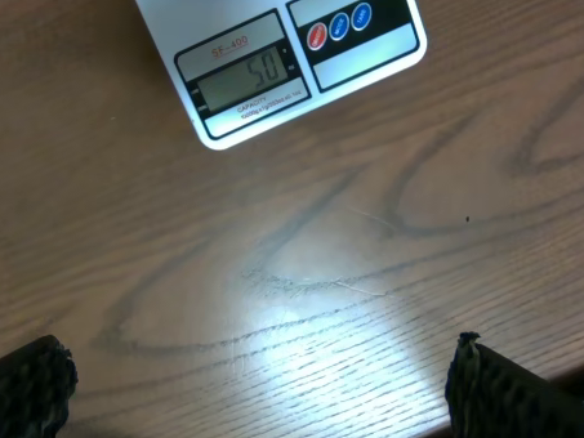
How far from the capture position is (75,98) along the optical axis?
0.859ft

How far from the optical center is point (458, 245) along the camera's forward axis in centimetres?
29.3

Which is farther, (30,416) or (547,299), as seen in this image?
(547,299)

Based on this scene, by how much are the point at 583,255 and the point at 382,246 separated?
14.1cm

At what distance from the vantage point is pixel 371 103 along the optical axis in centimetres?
27.7

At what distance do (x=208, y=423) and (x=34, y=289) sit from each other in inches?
6.07

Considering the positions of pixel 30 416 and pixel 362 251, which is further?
pixel 362 251

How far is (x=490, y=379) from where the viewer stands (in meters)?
0.09

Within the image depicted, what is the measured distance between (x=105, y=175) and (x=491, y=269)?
270 millimetres

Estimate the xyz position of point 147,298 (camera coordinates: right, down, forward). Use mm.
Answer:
(-99, 54, 282)

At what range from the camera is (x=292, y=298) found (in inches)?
11.38

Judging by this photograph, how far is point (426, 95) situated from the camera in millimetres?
279

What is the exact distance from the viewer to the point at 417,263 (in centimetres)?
29.3

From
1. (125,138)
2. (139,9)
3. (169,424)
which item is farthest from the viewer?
(169,424)

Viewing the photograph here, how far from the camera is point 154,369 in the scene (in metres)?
0.29

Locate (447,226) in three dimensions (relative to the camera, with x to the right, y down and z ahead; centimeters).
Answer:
(10.5, 0.5, 29.1)

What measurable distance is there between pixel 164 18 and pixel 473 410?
0.24 meters

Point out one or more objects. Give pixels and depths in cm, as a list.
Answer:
- scale [366,45]: 25.5 cm
